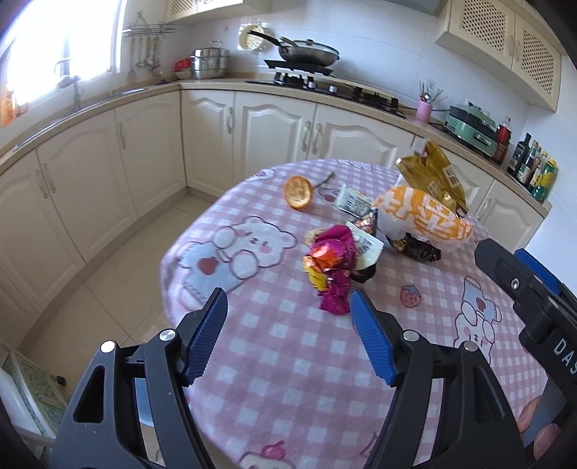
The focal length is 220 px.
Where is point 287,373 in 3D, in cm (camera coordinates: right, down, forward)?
(-0.1, 9.7, 13.4)

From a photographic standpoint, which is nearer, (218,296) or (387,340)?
(387,340)

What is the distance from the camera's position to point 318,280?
0.596 feet

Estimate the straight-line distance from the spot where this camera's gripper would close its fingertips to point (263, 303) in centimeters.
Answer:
5.4

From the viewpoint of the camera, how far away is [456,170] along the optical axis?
2.184ft

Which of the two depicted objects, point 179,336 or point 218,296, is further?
point 218,296

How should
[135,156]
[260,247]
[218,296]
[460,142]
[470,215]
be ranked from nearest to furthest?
[218,296] < [260,247] < [470,215] < [460,142] < [135,156]

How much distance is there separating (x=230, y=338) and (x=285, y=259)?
94 millimetres

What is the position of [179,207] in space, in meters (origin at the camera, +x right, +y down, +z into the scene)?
(-0.707, -0.180, 1.324)

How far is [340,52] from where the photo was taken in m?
0.986

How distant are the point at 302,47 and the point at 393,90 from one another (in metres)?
0.600

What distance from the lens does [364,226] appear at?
0.232 metres

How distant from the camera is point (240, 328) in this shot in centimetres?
15.6

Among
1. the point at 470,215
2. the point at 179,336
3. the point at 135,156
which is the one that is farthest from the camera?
the point at 135,156

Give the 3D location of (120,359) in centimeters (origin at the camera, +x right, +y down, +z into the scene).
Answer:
(-6.3, 4.7, 5.6)

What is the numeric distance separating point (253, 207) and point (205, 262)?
0.101m

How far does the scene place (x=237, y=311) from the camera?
166 millimetres

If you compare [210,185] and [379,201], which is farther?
[210,185]

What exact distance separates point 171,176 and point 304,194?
1240 millimetres

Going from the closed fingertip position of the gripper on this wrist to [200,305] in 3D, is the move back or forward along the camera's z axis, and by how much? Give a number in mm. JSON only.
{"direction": "forward", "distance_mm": 33}

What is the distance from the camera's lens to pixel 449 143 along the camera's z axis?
2.048 feet

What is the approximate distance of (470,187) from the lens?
0.669m

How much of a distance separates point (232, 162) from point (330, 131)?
1.827ft

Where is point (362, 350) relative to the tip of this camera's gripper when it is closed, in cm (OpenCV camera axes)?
(5.9, 5.7, 2.2)

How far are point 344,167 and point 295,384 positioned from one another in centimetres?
36.7

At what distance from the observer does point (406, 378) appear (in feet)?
0.168

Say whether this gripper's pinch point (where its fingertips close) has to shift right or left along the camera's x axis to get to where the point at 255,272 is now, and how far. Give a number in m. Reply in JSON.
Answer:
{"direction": "left", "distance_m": 0.029}
